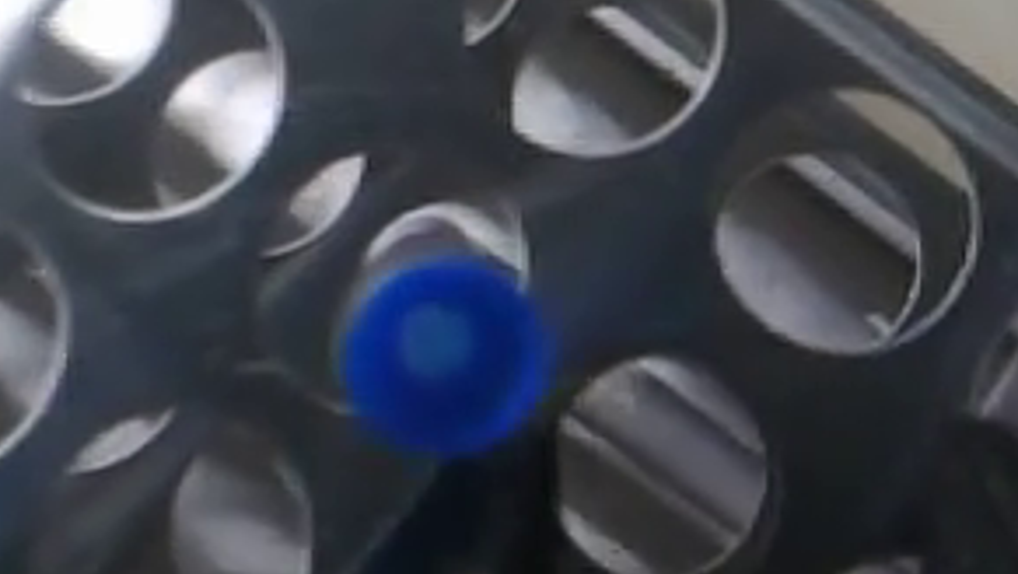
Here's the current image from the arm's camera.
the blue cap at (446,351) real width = 0.012m
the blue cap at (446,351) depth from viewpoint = 0.102m
